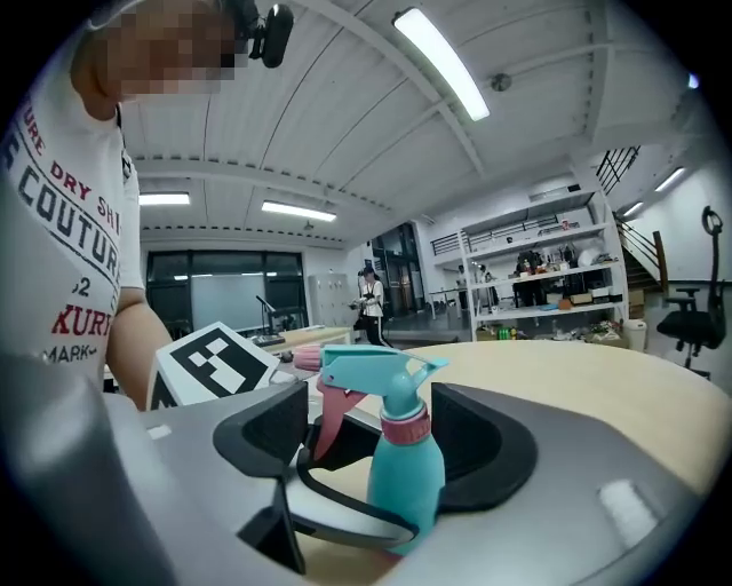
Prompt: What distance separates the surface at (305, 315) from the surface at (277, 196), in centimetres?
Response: 284.9 centimetres

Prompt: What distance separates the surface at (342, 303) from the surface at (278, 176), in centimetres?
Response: 295.2 centimetres

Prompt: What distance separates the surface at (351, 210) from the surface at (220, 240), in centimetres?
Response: 280.3 centimetres

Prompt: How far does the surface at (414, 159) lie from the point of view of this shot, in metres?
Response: 2.002 metres

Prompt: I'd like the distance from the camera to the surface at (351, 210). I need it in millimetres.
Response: 3202 millimetres

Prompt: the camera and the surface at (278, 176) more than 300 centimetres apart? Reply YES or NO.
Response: NO

